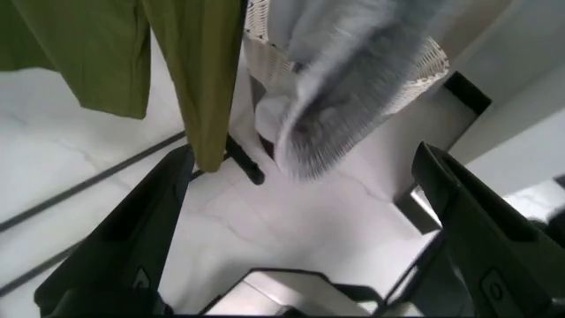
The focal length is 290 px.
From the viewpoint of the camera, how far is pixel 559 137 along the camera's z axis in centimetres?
55.5

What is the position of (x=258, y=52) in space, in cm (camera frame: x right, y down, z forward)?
(-4.8, -23.5, 62.8)

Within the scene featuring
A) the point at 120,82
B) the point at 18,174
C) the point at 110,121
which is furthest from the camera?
the point at 110,121

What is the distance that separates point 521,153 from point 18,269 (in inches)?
46.22

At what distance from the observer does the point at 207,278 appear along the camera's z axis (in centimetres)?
76.4

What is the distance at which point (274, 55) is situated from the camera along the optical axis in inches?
23.61

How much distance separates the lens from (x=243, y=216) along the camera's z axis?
2.848ft

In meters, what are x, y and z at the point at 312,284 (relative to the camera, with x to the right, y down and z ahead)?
(0.065, 0.253, 0.582)

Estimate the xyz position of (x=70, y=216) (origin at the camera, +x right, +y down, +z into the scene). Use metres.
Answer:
(-0.553, 0.149, 0.751)

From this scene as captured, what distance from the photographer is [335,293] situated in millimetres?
587

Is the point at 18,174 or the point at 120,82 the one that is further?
the point at 18,174

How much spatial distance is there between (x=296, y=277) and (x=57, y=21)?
1.841 ft

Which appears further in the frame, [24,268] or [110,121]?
[110,121]

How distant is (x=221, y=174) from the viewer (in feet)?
2.989

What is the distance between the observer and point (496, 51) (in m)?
1.217

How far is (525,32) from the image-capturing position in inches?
44.19

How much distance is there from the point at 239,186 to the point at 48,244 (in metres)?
0.508

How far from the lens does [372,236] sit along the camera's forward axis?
949 mm

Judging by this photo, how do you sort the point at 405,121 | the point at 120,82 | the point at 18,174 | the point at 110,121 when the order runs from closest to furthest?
1. the point at 120,82
2. the point at 18,174
3. the point at 110,121
4. the point at 405,121

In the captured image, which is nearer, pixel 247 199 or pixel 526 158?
pixel 526 158

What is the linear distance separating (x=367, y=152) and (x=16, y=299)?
109.7cm

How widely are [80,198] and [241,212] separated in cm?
44.1

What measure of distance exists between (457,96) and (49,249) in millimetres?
1713
